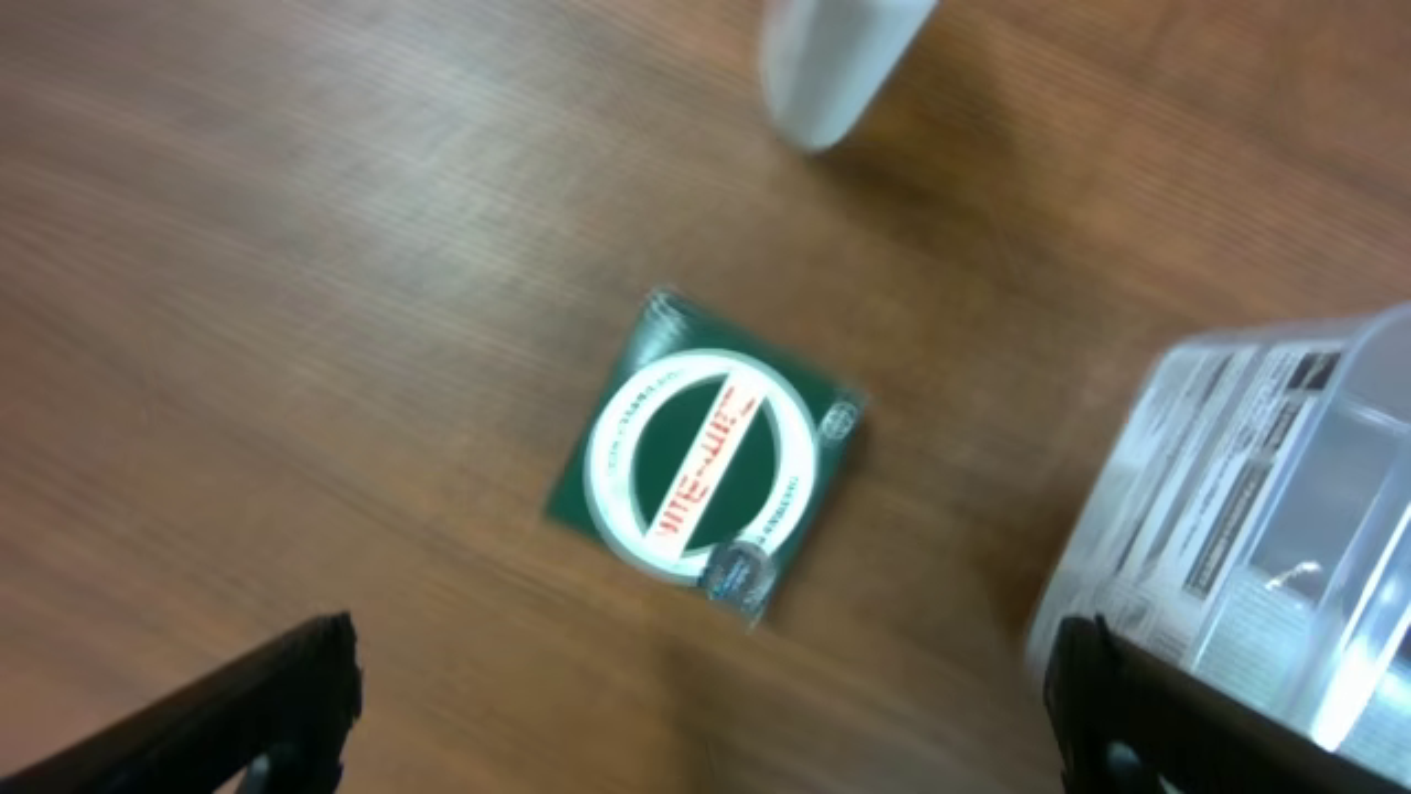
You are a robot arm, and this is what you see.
[INFO] object width the green Zam-Buk box at pixel (708, 455): 0.060 m
[INFO] straight-line distance the green Zam-Buk box at pixel (708, 455) to the small white bottle at pixel (834, 43): 0.095 m
